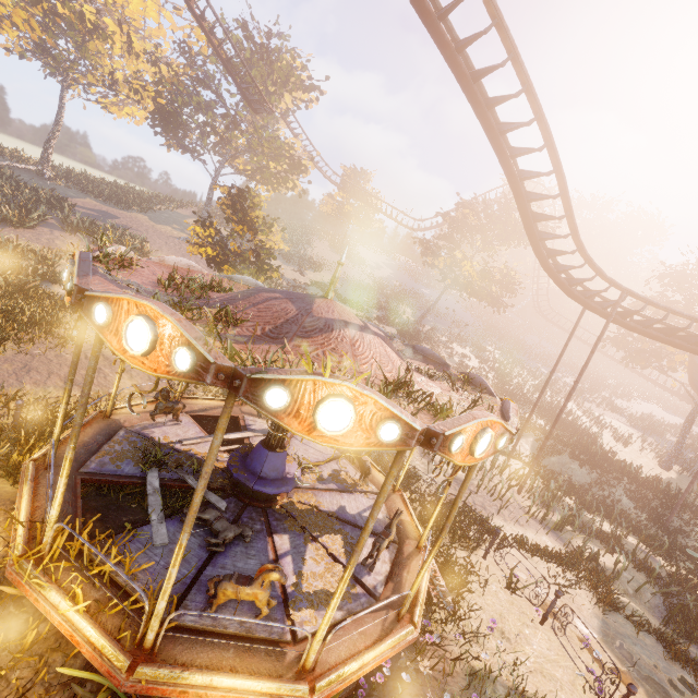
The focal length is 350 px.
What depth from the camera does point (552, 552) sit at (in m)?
12.0

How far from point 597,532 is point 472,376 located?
13.2 meters

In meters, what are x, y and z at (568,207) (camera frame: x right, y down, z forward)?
(7.68, -4.94, 12.20)

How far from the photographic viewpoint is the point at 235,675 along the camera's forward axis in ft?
13.2

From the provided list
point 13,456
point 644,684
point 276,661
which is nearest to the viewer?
point 276,661

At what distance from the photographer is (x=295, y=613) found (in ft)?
16.8

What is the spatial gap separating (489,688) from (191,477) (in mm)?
7178

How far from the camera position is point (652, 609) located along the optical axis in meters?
11.9

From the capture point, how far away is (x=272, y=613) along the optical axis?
5055 millimetres

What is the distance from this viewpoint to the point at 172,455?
297 inches

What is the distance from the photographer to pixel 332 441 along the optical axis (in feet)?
11.1

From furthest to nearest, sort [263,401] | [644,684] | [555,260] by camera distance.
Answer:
1. [555,260]
2. [644,684]
3. [263,401]

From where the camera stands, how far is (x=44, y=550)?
4516mm

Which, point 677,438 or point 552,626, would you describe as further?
point 677,438

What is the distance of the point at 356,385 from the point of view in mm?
3281

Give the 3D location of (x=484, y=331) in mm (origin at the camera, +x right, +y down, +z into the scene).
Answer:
(19076, -2528, 49031)

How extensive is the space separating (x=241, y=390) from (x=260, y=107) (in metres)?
32.9

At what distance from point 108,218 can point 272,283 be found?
48.4 feet

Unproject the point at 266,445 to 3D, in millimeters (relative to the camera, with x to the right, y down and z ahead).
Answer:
(-1811, 2123, 7676)

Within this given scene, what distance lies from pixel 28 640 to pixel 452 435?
547 cm

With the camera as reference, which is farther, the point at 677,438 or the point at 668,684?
the point at 677,438

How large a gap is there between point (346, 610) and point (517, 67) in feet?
43.7
